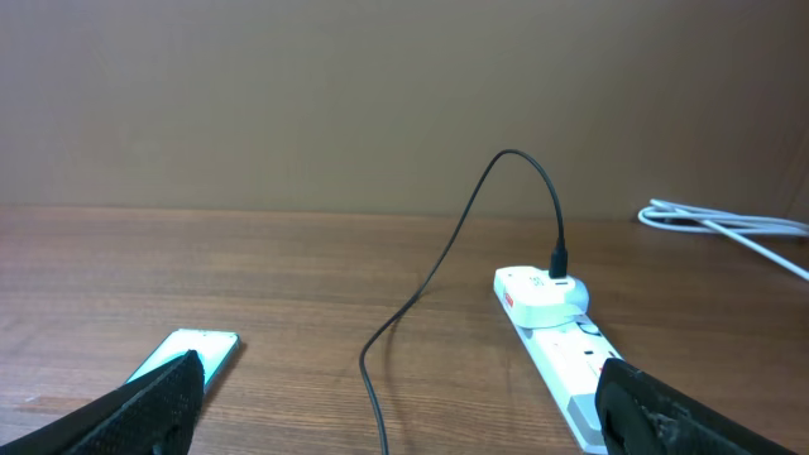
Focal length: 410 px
<question>Tell me the sideways offset of the white plug adapter @ column 544, row 301 relative to the end effector. [millimeters] Reply in plain English.</question>
<answer>The sideways correction needed to align the end effector with the white plug adapter @ column 544, row 301 is 119 millimetres right.</answer>
<question>distance left right from fingers to the phone, in millimeters? Reply in plain English.</question>
<answer>Lining my fingers up with the phone takes a sideways move of 165 millimetres left.</answer>
<question>How much approach distance remains between the fingertips and the phone, in millimeters? Reply in plain English.</question>
<answer>The along-axis distance from the fingertips to the phone works out to 212 millimetres.</answer>
